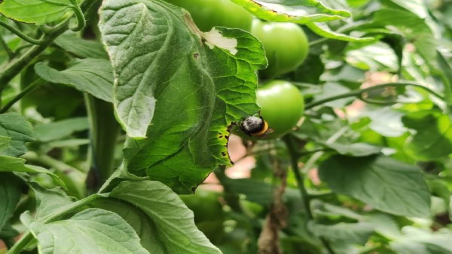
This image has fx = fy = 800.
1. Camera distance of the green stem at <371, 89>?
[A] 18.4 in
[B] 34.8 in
B
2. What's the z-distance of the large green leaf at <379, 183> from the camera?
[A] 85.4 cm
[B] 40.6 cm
A
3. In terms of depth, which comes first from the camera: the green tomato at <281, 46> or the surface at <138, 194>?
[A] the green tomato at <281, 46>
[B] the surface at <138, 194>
B
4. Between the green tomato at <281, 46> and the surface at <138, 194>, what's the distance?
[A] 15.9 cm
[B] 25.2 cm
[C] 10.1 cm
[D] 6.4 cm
B
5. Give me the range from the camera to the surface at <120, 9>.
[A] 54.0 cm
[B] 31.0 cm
A
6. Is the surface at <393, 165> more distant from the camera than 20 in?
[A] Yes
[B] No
A
